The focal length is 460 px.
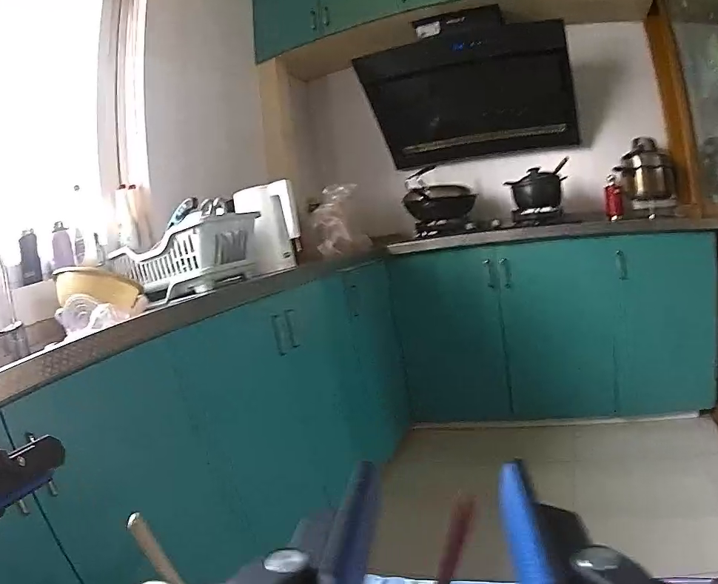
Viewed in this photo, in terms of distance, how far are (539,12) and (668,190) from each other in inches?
39.09

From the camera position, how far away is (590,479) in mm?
1231

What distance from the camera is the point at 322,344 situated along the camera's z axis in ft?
4.339

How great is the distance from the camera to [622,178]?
173.5 cm

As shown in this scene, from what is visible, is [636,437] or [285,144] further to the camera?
[285,144]

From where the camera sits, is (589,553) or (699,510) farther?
(699,510)

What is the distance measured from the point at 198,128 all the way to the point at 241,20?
69.6 cm

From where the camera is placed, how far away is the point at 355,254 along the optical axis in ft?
5.163

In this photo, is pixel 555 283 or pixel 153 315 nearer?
pixel 153 315

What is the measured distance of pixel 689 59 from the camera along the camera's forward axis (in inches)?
50.72

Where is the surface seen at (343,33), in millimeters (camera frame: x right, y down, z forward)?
(-120, -1159, 1819)

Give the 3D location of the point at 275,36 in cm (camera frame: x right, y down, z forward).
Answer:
(-44.2, -121.5, 191.1)

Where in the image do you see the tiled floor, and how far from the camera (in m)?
(599, 472), 1.254 m

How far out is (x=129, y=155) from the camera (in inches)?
56.93

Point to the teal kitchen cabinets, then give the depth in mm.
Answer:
(554, 330), 1577 mm

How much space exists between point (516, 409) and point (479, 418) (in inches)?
6.31

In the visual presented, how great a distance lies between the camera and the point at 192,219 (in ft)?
3.361

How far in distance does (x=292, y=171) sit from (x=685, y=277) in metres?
1.723

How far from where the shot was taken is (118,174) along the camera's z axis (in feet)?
4.694
